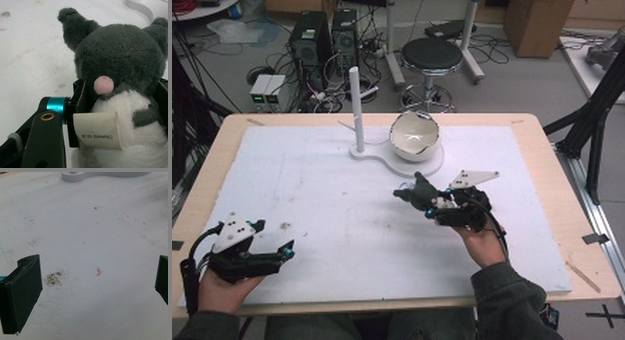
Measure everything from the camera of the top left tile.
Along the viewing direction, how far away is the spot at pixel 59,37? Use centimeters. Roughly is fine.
26 cm, roughly.
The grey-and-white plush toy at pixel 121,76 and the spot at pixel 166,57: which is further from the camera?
The spot at pixel 166,57, by depth.
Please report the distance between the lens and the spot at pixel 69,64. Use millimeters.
Estimated at 223 mm.
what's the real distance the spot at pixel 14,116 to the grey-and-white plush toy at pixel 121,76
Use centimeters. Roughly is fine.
Approximately 16 cm.
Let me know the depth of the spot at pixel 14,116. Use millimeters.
Somewhere near 186 mm.
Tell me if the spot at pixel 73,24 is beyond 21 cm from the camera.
Nope.
